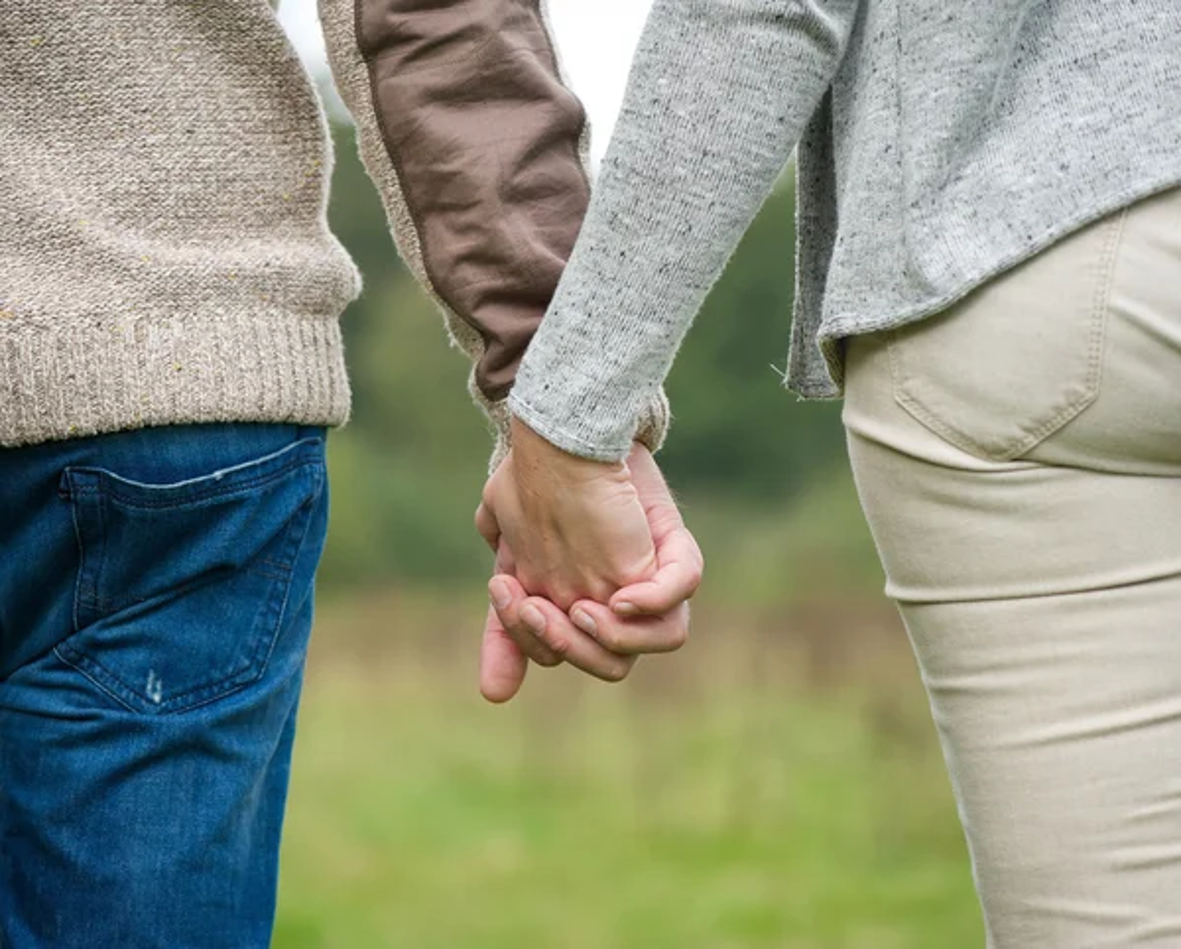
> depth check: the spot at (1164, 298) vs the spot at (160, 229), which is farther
the spot at (160, 229)
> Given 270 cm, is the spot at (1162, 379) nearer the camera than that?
yes
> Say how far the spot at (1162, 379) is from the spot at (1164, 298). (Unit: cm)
4 cm
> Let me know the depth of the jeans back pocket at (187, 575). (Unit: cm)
136 cm
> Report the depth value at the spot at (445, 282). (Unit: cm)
149 cm
